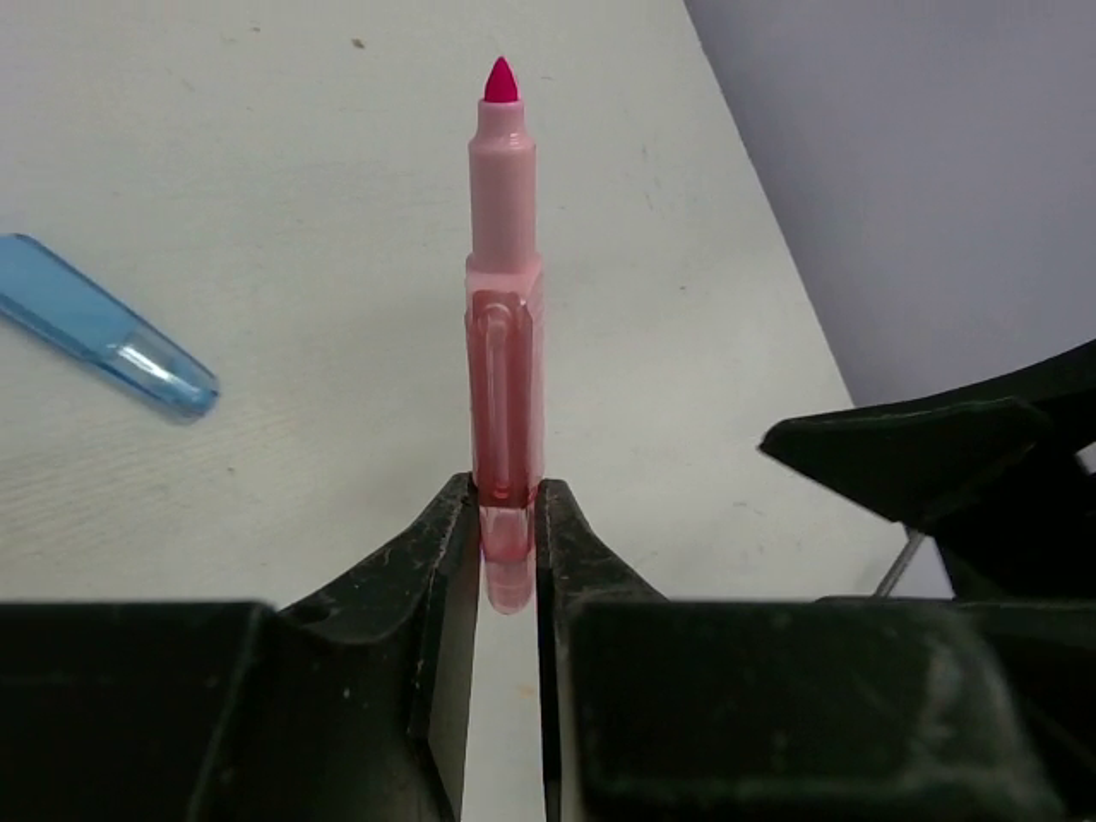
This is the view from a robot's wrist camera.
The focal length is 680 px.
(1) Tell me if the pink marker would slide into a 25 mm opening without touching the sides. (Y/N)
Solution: Y
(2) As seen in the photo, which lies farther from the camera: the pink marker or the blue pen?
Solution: the blue pen
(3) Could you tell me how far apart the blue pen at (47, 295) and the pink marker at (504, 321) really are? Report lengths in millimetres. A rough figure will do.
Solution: approx. 198 mm
